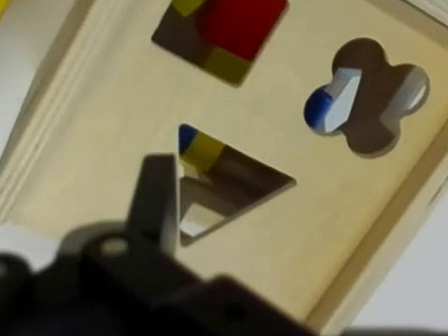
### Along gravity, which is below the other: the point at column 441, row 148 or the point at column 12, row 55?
The point at column 12, row 55

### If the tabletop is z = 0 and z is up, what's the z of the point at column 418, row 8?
About 12.0cm

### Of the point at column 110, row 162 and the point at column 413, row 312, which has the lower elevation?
The point at column 413, row 312

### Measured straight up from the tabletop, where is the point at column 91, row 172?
About 11.2cm

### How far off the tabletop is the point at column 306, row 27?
About 11.4cm

